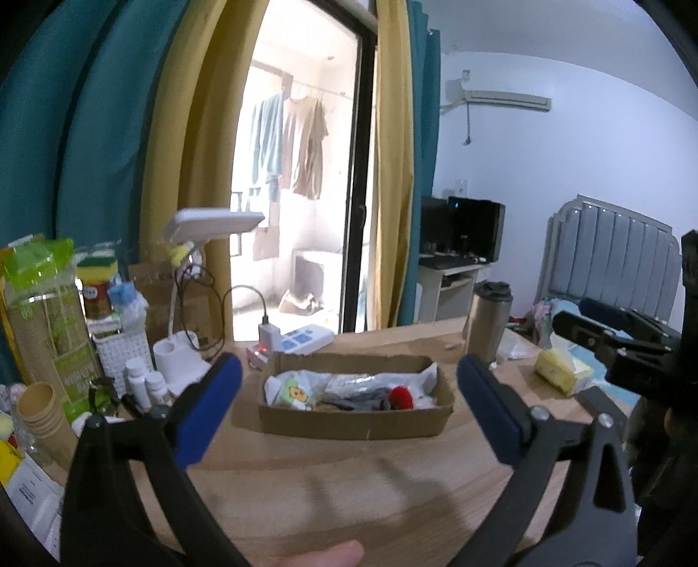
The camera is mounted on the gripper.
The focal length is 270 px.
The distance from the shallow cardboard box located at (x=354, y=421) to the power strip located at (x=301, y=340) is 26 centimeters.
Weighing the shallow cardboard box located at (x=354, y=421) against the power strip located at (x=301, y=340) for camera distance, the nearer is the shallow cardboard box.
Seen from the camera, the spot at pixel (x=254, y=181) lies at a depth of 158 centimeters.
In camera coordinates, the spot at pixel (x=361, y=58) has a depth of 107 centimeters.
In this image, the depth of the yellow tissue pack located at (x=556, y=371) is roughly 39 centimeters.
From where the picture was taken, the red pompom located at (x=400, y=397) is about 32 centimeters away.
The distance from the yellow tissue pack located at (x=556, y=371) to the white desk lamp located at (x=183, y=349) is 69 centimeters.
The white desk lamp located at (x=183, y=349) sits 38 centimeters from the camera.
